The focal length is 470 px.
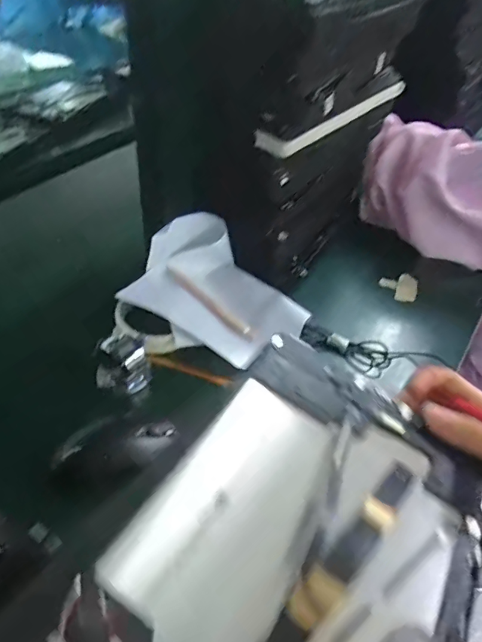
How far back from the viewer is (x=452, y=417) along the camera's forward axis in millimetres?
274

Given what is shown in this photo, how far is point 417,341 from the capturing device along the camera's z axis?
2.382ft

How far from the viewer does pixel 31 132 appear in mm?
909

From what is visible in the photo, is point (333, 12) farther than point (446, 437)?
Yes

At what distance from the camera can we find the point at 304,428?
0.262 m

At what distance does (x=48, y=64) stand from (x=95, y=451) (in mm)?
1170

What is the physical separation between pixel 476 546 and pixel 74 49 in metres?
1.772

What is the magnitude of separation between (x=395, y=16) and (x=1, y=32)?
142.2 centimetres

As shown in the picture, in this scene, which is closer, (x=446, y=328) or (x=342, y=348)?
(x=342, y=348)

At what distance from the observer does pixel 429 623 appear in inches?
7.99

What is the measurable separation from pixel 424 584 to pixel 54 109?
0.991 m

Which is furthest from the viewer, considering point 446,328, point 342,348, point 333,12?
point 446,328

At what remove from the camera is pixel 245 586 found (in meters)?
0.203

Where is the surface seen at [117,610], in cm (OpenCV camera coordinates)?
(-4.7, 11.0, 18.0)

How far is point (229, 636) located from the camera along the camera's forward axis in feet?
0.612

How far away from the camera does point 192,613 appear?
18.6 cm

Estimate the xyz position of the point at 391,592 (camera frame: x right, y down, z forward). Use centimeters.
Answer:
(6.6, 11.9, 20.7)

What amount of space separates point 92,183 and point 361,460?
45.4 cm

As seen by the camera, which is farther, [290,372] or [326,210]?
[326,210]

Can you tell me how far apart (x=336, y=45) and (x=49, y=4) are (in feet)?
4.648

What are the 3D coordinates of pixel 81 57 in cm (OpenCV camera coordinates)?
(-52.7, -86.8, 155.2)

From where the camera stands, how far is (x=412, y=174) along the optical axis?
62.8 cm

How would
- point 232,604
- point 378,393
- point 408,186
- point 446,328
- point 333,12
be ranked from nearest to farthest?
point 232,604 < point 378,393 < point 333,12 < point 408,186 < point 446,328
